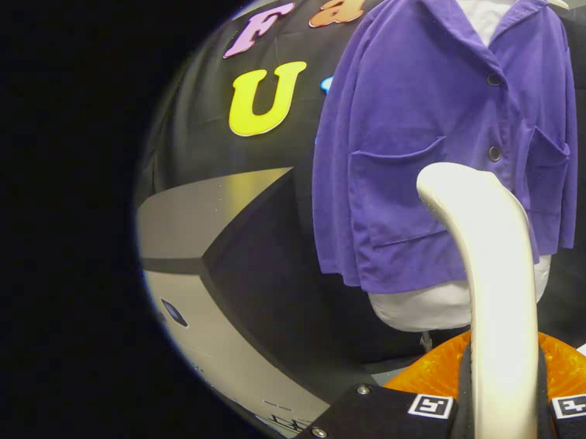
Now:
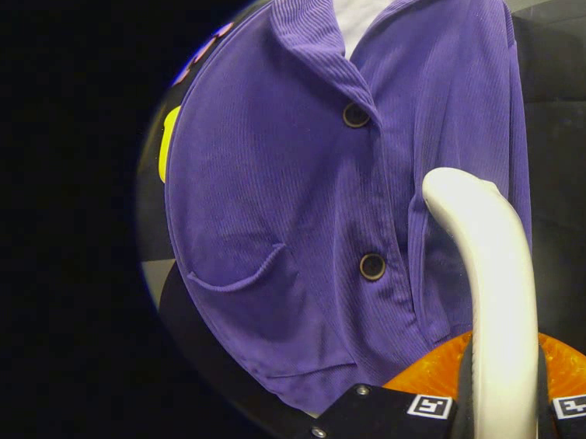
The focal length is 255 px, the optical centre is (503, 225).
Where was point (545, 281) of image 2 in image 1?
[583, 233]
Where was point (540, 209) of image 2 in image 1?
[583, 172]
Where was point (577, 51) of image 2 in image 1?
out of view
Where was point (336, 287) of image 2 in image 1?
[479, 150]
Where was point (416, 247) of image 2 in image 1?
[523, 137]
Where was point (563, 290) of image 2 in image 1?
out of view
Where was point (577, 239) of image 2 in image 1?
out of view
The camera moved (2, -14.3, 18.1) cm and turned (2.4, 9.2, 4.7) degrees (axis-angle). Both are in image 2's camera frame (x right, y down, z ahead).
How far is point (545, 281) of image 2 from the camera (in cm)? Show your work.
Same point in image 1: (583, 233)
Lens distortion: too large to triangulate
Depth by eye ≈ 75.1 cm
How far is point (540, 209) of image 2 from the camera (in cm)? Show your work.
Same point in image 1: (583, 172)
Lens distortion: too large to triangulate
Depth by eye ≈ 71.6 cm
